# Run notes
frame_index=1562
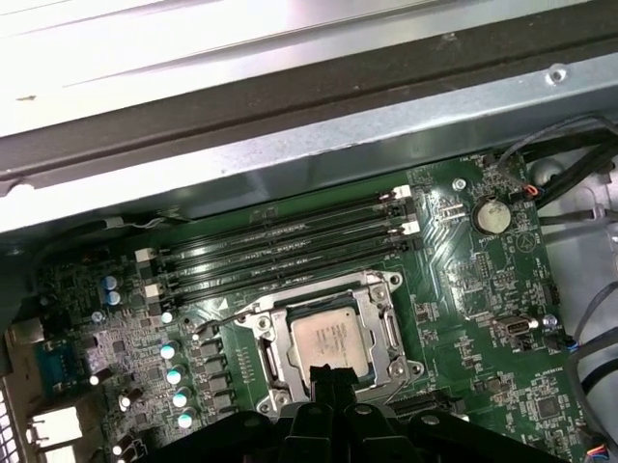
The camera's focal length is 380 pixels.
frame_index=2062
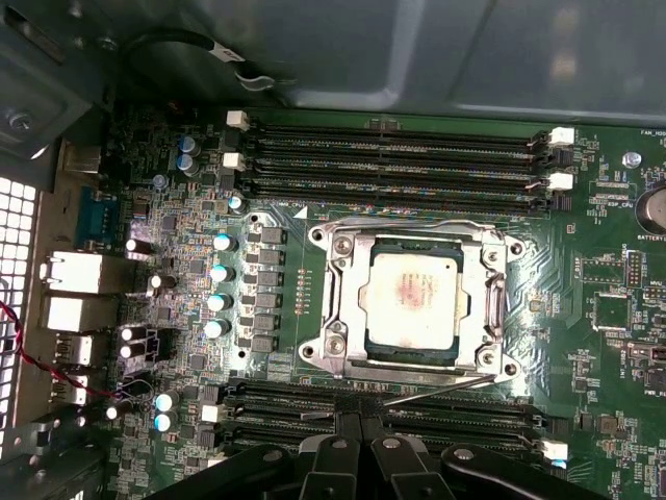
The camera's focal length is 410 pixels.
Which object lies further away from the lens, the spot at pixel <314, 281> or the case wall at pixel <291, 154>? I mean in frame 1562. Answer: The spot at pixel <314, 281> is the more distant one.
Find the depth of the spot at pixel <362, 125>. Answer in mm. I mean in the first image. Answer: It's 80 mm away.
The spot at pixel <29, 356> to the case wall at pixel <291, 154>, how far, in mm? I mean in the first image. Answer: Straight line: 210 mm.
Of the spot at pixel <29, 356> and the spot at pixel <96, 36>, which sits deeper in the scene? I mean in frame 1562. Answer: Probably the spot at pixel <96, 36>.
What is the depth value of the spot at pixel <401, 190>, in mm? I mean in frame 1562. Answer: Its depth is about 212 mm.
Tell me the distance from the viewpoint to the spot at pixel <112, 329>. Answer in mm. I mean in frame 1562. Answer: I'd estimate 224 mm.
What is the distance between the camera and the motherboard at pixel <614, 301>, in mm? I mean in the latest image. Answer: About 189 mm from the camera.
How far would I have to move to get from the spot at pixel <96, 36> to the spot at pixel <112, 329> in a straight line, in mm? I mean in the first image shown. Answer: I get 183 mm.
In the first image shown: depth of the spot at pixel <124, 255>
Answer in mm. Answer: It's 224 mm away.
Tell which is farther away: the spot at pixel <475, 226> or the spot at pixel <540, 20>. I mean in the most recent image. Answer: The spot at pixel <475, 226> lies farther out.
